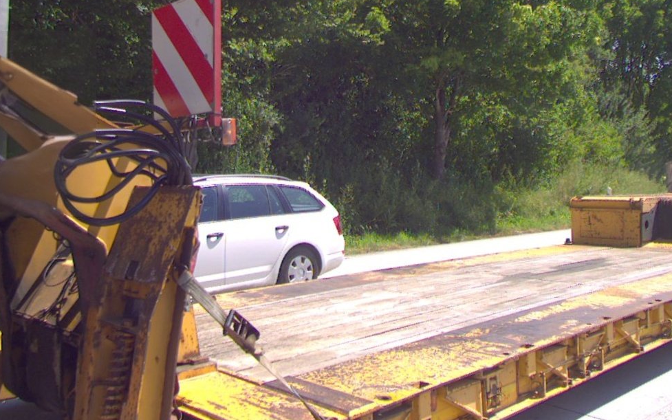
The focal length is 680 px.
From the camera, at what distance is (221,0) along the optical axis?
2373mm

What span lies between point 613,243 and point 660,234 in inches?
30.4

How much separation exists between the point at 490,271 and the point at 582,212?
4.04 metres

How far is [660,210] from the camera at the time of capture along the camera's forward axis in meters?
9.71

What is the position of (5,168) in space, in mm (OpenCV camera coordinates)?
(-1053, -128, 2098)

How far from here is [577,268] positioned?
676 cm

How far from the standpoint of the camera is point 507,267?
6.89m

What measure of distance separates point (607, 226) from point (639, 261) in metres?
2.54

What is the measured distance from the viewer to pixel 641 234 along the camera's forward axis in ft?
31.3

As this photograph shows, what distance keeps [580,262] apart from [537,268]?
2.79 ft

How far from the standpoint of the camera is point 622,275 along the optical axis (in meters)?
6.32

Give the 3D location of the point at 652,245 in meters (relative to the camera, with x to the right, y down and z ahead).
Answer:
(4.11, 0.43, 9.28)

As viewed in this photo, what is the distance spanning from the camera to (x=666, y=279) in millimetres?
6109

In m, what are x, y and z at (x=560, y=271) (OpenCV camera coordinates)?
(2.12, 0.55, 6.73)

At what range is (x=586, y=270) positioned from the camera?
6.71 metres

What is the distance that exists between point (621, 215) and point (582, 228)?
0.58 m

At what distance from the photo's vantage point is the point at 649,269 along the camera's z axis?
22.3 ft

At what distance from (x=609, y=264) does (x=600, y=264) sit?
98 millimetres
